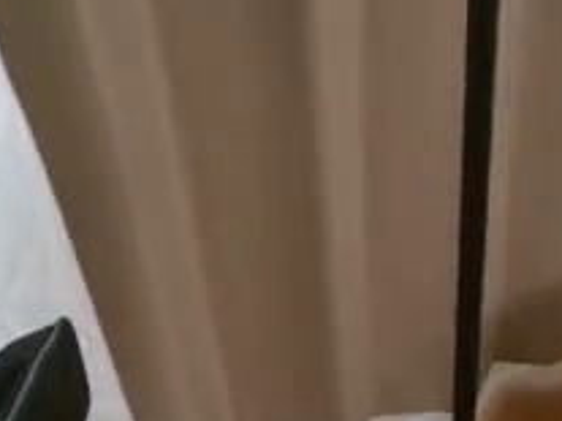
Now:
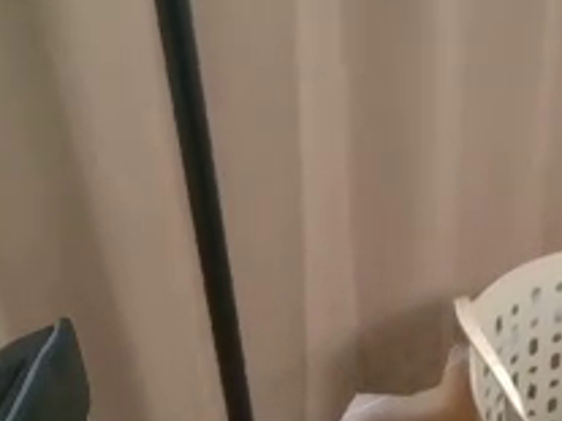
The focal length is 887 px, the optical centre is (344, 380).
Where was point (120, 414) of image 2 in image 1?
[301, 380]
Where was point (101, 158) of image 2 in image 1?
[316, 126]
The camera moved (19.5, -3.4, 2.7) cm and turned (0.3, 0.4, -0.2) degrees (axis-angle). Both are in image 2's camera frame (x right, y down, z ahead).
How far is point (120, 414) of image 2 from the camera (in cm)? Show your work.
Match in image 1: (301, 380)
Lens distortion: small
Without the rotation = (301, 380) rotated by (-0.3, -0.4, 0.2) degrees = (295, 384)
Disparity in x = 295 - 120 = 175 px
Pixels from centre = 295 - 344 = -49 px
Depth = (focal length * move right - pixels from centre * move ahead) / disparity = (887 * 19.5 - (-49) * 2.7) / 175 = (17296.5 - (-132.3)) / 175 = 17428.8 / 175 = 99.6 cm
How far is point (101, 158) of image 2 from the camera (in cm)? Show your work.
Match in image 1: (316, 126)
Lens distortion: small
Without the rotation = (316, 126) rotated by (-0.3, -0.4, 0.2) degrees = (311, 131)
Disparity in x = 311 - 101 = 210 px
Pixels from centre = 311 - 344 = -33 px
Depth = (focal length * move right - pixels from centre * move ahead) / disparity = (887 * 19.5 - (-33) * 2.7) / 210 = (17296.5 - (-89.1)) / 210 = 17385.6 / 210 = 82.8 cm
